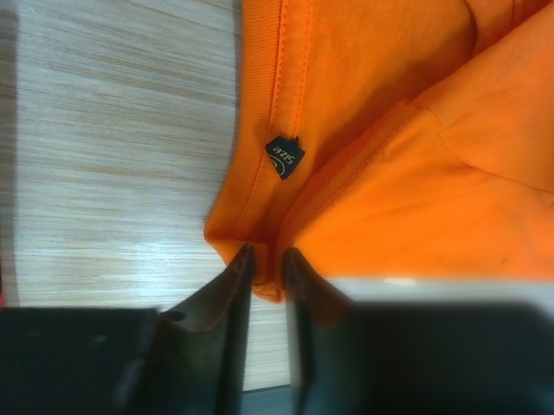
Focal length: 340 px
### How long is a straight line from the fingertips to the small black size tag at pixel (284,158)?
4.2 cm, roughly.

